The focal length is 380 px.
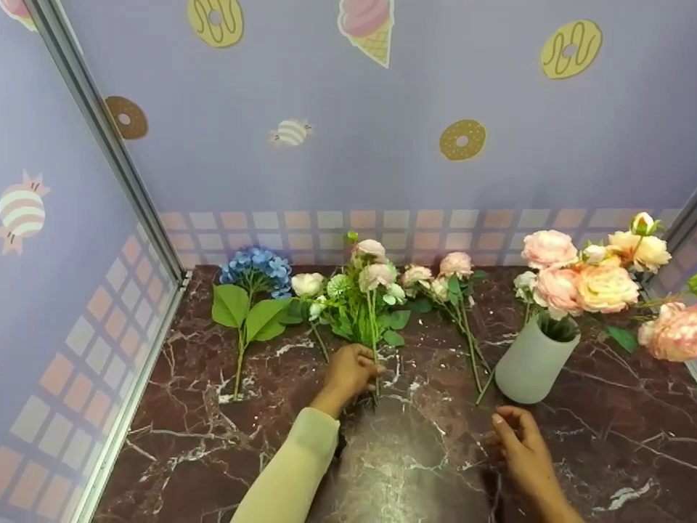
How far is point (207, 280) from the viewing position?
986 millimetres

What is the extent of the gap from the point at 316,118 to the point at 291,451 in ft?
1.960

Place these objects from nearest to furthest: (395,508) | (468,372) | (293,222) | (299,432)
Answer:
(299,432) → (395,508) → (468,372) → (293,222)

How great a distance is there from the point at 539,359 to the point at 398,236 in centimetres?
41.9

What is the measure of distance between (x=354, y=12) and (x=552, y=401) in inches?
30.69

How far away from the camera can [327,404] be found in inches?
23.75

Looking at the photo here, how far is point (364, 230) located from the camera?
92.1cm

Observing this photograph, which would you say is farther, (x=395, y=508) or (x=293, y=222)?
(x=293, y=222)

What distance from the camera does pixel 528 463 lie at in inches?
21.09

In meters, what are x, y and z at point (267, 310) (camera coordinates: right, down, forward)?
(-0.185, 0.111, 0.856)

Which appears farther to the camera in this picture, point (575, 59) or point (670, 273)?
point (670, 273)

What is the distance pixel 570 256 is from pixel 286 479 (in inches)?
20.76

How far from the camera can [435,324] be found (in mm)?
879

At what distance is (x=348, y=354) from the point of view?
0.678 m

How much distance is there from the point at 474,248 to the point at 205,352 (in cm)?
68.4

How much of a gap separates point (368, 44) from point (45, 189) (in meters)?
0.591

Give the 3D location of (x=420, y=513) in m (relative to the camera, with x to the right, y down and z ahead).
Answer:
(0.117, 0.409, 0.620)

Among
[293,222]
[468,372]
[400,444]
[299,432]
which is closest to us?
[299,432]

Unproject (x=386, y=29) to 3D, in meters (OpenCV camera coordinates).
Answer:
(0.061, -0.377, 0.632)

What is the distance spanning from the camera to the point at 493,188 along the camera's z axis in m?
0.856

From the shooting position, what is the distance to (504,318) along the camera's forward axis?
890 millimetres

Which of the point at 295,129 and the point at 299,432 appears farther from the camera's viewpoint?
the point at 295,129

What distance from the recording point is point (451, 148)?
78.1cm
